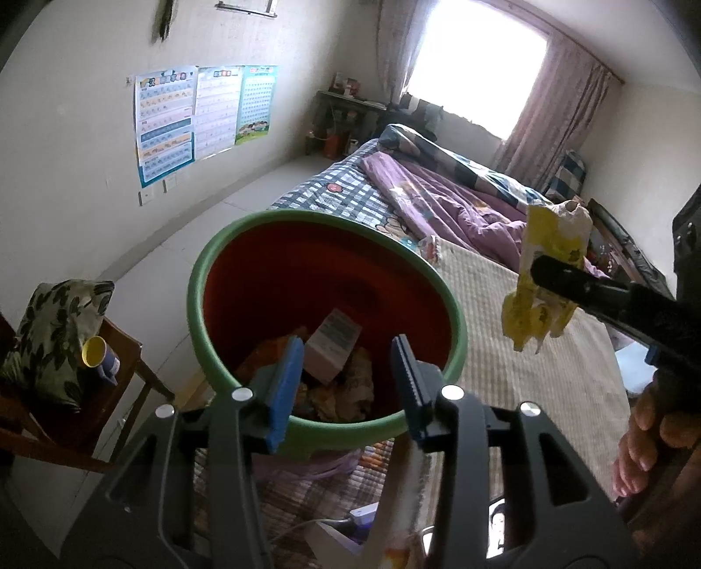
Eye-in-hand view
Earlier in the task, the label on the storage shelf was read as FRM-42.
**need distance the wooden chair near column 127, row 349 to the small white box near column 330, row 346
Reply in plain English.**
About 59 cm apart.

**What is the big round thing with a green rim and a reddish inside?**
A plastic bin or tub

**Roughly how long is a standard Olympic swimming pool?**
A standard Olympic swimming pool is 50 metres long.

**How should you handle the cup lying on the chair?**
I should grip it gently around its sides so that I don't crush it, and keep it level in case there is anything inside.

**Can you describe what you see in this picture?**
I see a bedroom with a bed by a bright window, posters on the left wall, a chair with a cushion, and a round container with some litter in it in front of gripper jaws, while another gripper holds a crumpled wrapper.

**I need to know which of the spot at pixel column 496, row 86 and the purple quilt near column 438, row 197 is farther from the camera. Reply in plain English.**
That would be the spot at pixel column 496, row 86.

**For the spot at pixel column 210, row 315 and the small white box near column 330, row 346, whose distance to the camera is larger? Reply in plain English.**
The small white box near column 330, row 346, by depth.

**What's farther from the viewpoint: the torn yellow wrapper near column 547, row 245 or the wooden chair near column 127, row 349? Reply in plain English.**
I think the wooden chair.

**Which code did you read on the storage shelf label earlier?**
The storage shelf label read FRM-42.

